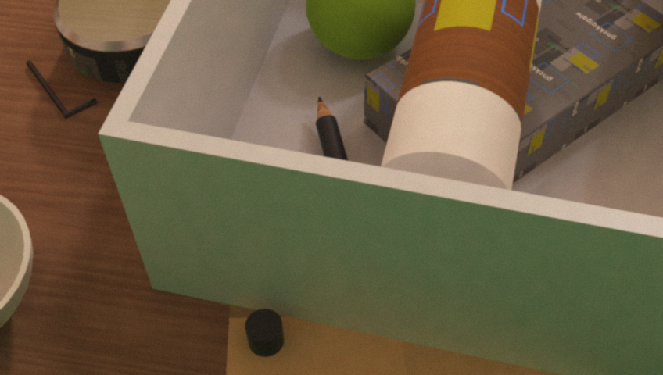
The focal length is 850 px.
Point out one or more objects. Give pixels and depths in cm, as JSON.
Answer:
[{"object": "cap", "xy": [264, 332], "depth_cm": 40.2}]

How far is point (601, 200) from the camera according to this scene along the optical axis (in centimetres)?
46.3

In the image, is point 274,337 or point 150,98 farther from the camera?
point 274,337

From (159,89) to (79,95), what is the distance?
169mm

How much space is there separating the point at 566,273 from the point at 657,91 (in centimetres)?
22.0

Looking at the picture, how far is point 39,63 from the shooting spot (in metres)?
0.539

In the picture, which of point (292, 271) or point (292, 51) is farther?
point (292, 51)

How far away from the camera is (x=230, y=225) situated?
37.2cm

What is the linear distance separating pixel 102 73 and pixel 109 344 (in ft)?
0.585

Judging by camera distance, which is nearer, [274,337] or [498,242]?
[498,242]

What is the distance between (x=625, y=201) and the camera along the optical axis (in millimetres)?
462

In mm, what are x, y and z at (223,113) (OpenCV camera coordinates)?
(-59, -41, 472)

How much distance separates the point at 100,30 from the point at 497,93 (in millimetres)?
249

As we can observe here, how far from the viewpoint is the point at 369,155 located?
485mm

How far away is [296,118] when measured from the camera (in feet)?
1.650

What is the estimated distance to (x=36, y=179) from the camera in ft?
1.581

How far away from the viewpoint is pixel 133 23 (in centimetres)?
50.9

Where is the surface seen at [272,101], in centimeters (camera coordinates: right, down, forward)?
(-3.5, -5.2, 51.2)
